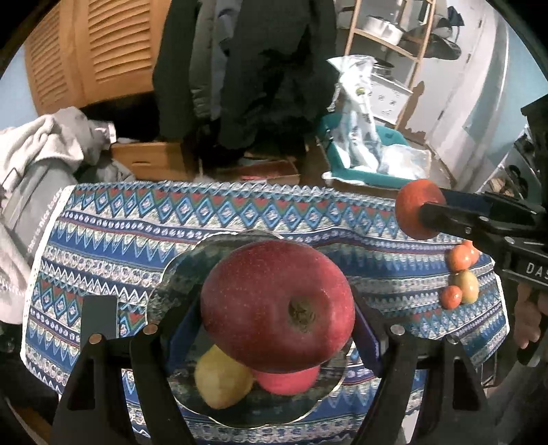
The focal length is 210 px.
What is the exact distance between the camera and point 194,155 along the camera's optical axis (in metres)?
0.746

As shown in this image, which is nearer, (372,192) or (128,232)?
(128,232)

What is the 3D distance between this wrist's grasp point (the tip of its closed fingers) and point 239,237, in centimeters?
18.7

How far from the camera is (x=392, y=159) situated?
20.87 inches

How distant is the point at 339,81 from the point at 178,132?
16.93 inches

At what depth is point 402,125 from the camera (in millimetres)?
1395

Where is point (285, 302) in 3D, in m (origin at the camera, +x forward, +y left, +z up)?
(0.073, -0.005, -0.026)

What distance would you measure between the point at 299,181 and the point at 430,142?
1.686 meters

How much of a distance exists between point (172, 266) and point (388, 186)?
0.558 meters

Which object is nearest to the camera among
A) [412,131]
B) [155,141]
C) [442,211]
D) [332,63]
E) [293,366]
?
[293,366]

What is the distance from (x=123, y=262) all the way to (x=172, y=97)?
415mm

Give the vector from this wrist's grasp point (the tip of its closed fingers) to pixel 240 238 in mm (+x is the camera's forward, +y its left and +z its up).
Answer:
(178, 48, 24)

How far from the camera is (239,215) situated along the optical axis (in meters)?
0.335

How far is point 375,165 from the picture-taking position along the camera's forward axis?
1.773 feet

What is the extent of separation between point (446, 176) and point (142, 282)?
80.19 inches

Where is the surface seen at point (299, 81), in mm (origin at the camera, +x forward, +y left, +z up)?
(450, -71, 396)

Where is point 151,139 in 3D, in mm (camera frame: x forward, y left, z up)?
(635, 450, 342)

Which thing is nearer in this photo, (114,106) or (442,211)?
(442,211)

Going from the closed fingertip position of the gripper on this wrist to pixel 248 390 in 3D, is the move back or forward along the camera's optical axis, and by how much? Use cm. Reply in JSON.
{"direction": "forward", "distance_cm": 5.1}

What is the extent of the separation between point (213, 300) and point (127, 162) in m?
0.865

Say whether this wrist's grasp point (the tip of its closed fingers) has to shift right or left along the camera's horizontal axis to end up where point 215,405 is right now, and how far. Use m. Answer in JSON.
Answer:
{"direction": "left", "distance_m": 0.058}

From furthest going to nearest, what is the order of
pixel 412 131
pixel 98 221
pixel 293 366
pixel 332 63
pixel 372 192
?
pixel 412 131, pixel 372 192, pixel 332 63, pixel 98 221, pixel 293 366

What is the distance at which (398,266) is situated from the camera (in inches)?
13.03

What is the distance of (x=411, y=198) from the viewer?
127 millimetres

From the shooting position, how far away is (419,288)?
31.6 cm

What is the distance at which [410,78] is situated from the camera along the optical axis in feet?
1.657

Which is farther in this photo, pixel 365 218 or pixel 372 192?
pixel 372 192
